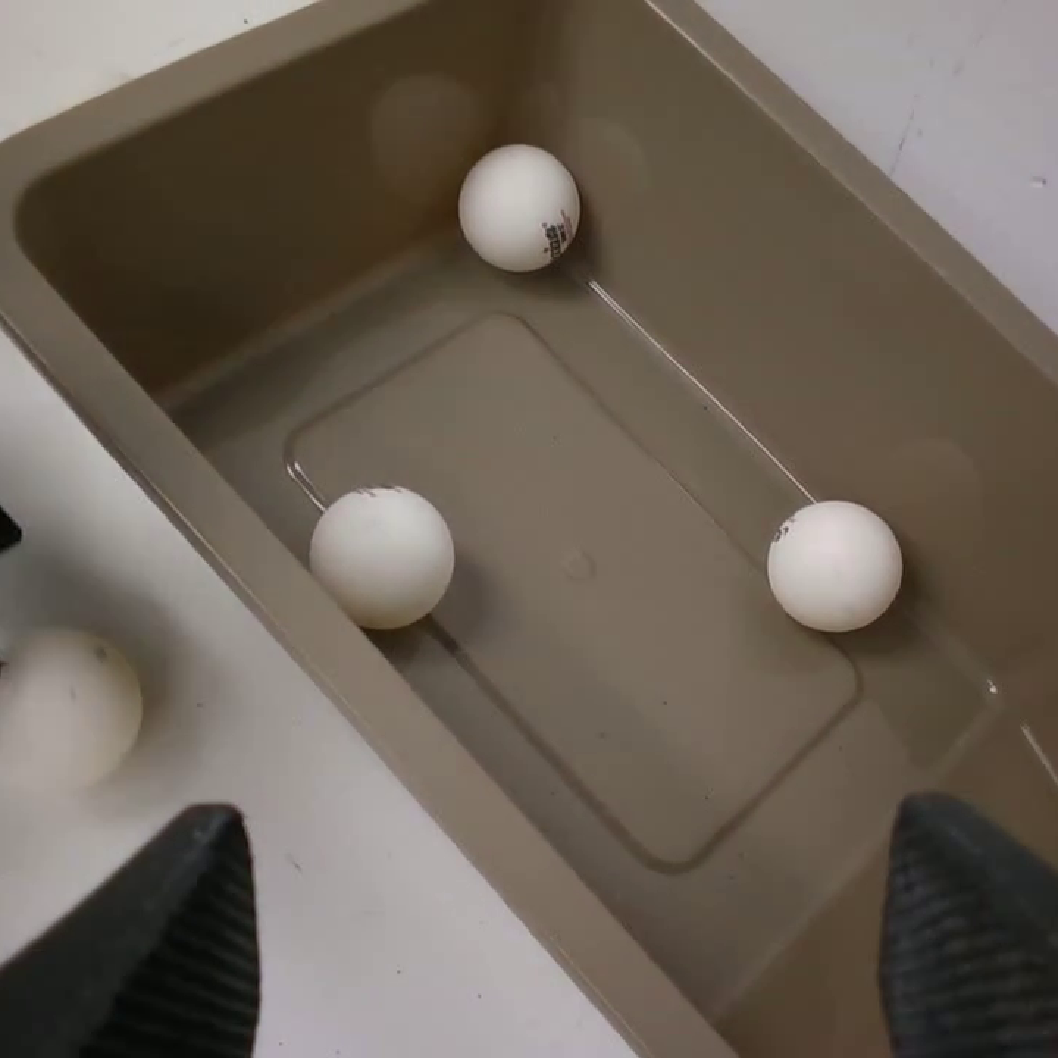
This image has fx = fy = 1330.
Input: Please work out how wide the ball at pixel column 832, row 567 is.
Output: 39 millimeters
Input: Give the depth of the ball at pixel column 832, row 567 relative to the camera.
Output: 394 millimeters
